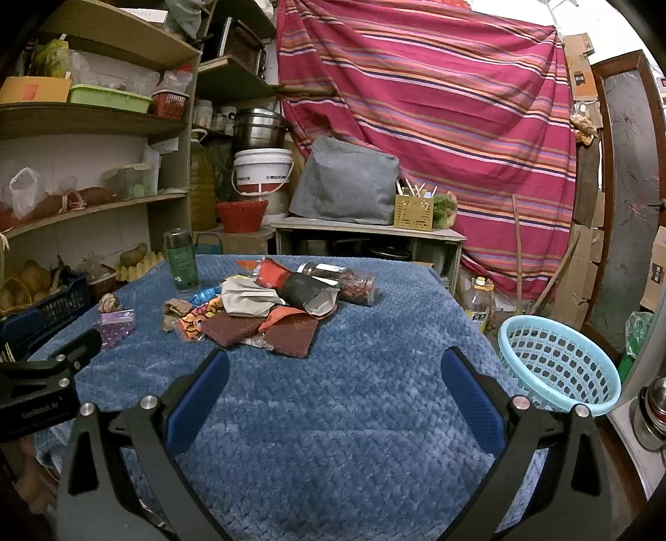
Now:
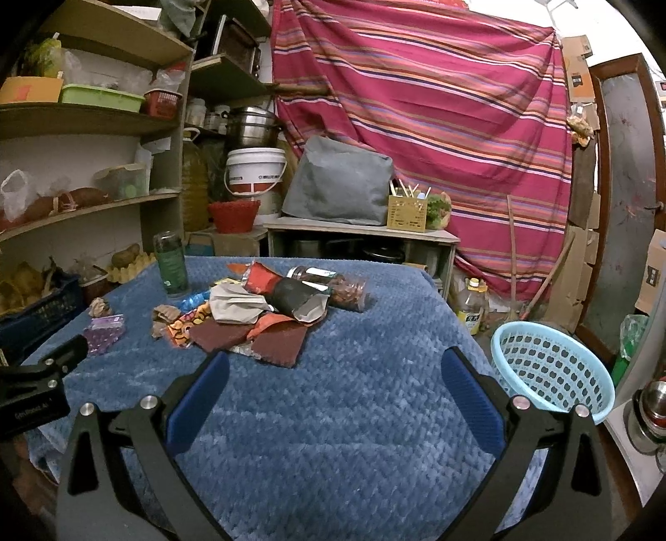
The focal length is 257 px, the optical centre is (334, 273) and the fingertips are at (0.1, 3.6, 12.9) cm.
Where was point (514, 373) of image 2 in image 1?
[523, 365]
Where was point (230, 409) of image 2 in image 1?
[242, 398]
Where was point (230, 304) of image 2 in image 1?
[242, 298]
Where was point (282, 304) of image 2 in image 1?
[293, 298]
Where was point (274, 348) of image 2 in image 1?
[285, 339]
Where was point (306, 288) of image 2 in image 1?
[316, 282]
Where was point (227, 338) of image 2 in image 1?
[239, 331]
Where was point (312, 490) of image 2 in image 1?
[326, 477]
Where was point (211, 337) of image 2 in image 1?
[223, 330]
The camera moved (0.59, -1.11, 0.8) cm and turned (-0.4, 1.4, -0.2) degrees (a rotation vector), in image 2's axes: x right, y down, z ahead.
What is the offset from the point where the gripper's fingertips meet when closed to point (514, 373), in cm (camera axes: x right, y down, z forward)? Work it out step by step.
Same point in image 1: (523, 365)
Lens distortion: too large to triangulate
Depth by eye ≈ 23.0 cm
Right of the camera ≈ 21.2 cm
Down from the camera ≈ 11.8 cm
From the fingertips = (right, down, depth) - fingertips = (21.2, 11.8, 23.0) - (0.1, 3.6, 12.9) = (21.1, 8.2, 10.1) cm
If I closed now, would that point be between the fingertips? no
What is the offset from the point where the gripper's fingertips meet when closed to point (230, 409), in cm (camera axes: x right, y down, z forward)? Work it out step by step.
Same point in image 1: (242, 398)
Lens distortion: too large to triangulate
Depth by eye ≈ 21.0 cm
Right of the camera ≈ -10.1 cm
Down from the camera ≈ 13.3 cm
From the fingertips = (right, down, depth) - fingertips = (-10.1, 13.3, 21.0) - (0.1, 3.6, 12.9) = (-10.2, 9.7, 8.1) cm
If I closed now, would that point be between the fingertips? no
